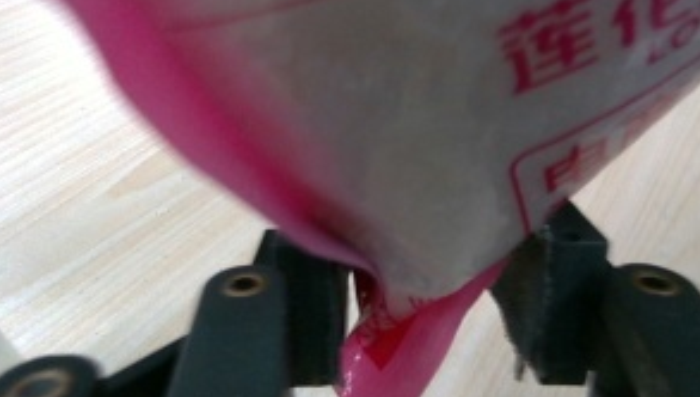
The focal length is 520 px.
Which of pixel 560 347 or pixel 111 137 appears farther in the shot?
pixel 111 137

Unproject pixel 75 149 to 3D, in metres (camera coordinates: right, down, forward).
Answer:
(-0.118, -0.021, 0.228)

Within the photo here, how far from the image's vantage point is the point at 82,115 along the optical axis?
0.808ft

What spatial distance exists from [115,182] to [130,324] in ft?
0.228

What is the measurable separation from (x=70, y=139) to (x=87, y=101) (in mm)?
31

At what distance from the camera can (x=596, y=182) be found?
0.194m

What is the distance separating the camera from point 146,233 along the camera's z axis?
0.190 m

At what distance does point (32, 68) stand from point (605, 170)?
11.36 inches

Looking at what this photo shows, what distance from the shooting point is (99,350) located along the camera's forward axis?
15.9cm

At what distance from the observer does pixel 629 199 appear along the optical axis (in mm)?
186

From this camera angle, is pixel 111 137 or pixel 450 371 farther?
pixel 111 137

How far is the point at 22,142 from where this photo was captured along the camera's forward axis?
9.21 inches

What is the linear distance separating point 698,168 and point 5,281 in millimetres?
254

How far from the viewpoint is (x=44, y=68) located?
280 millimetres

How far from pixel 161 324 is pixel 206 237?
0.034 m

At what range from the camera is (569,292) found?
75 mm

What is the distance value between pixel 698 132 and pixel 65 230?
254mm

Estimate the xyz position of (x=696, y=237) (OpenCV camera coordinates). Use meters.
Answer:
(0.118, 0.014, 0.172)

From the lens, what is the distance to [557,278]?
75 millimetres

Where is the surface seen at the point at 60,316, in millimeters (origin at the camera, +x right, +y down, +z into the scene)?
(-90, 36, 168)

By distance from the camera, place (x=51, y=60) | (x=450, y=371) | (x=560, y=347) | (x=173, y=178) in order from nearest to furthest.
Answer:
1. (x=560, y=347)
2. (x=450, y=371)
3. (x=173, y=178)
4. (x=51, y=60)

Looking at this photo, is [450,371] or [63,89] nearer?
[450,371]

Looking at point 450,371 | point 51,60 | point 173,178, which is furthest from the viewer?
point 51,60
